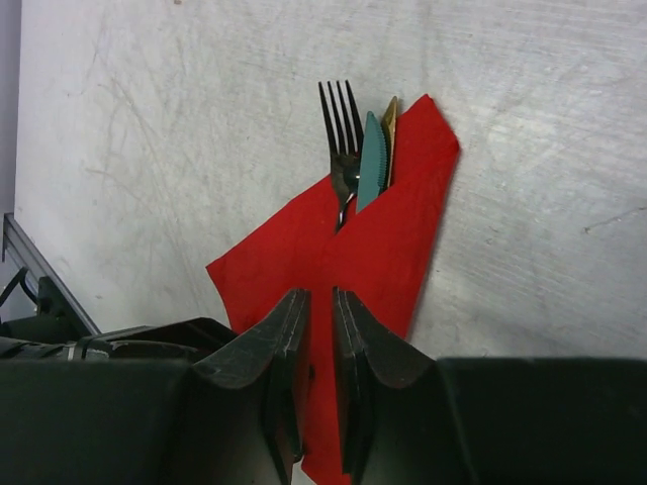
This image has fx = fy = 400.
Query: Straight-line distance, gripper fingertips to the dark grey fork at (345, 136), in cm?
Result: 10.0 cm
Query: For the thin red paper napkin at (376, 258), what's the left/right correction for the gripper, in cm?
Result: Right: 3.1 cm
Query: Find the left/right offset of the teal knife at (374, 162) relative to the tips of the gripper. Give it in cm.
Result: Right: 2.9 cm
